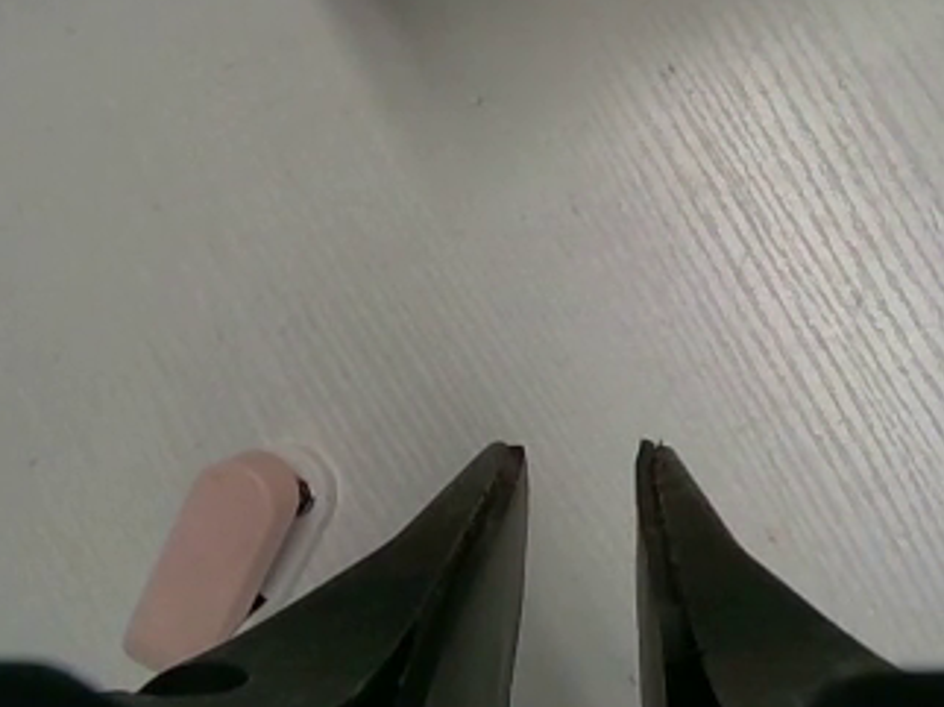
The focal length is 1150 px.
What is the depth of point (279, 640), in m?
0.084
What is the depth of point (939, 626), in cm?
30.0
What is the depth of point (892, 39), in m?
0.312
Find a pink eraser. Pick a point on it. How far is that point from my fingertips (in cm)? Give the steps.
Where the fingertips would meet: pixel (579, 474), depth ≈ 14.9 cm
Pink eraser: pixel (233, 526), depth ≈ 27.4 cm
Ahead = object depth − fingertip depth = 27.4 − 14.9 = 12.5 cm
Right of the fingertips ≈ -8.8 cm
Down from the fingertips ≈ 2.7 cm
Total distance = √(ahead² + right² + down²) = √(12.5² + (-8.8)² + 2.7²) = 15.5 cm
